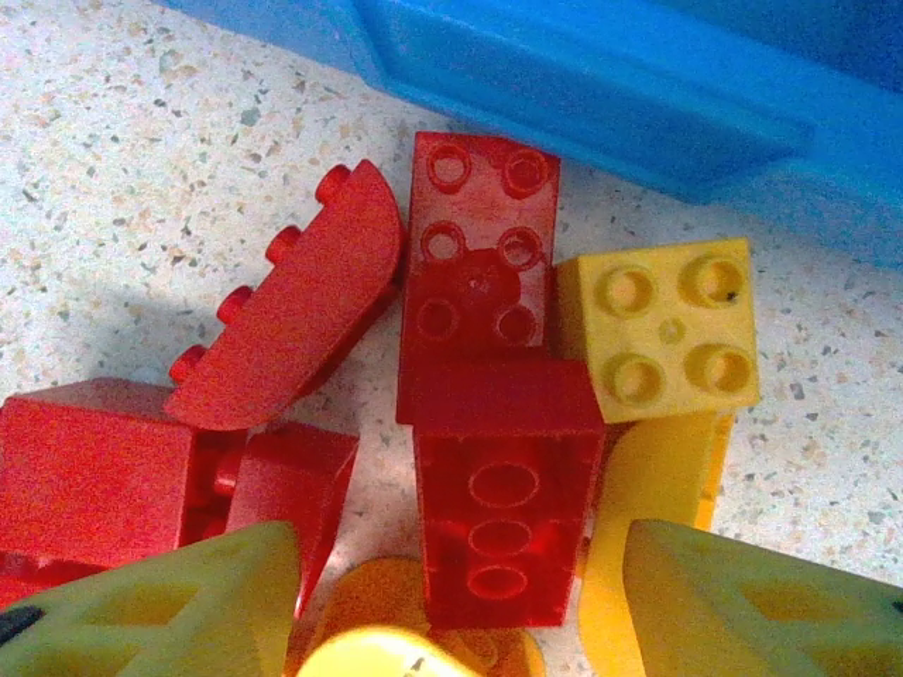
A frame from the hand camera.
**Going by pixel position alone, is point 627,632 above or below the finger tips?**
below

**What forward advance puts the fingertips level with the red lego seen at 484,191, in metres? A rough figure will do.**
0.05

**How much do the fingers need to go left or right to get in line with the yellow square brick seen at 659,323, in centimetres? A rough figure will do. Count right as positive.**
4

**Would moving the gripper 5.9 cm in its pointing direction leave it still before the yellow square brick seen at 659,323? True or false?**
false

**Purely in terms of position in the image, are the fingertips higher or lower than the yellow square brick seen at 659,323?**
lower

